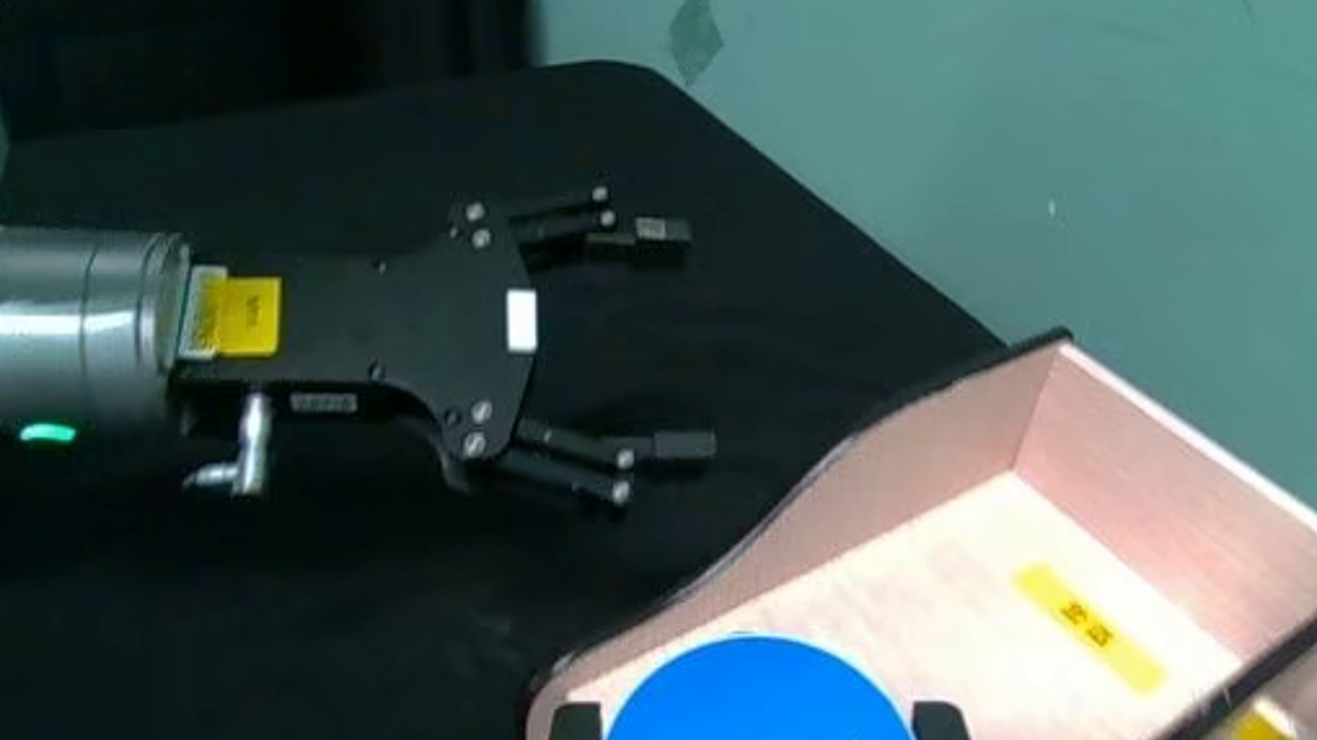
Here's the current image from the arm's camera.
Query: The yellow sticker: how wide?
Result: 0.9 inches
Query: distance camera the yellow sticker
Result: 11.1 inches
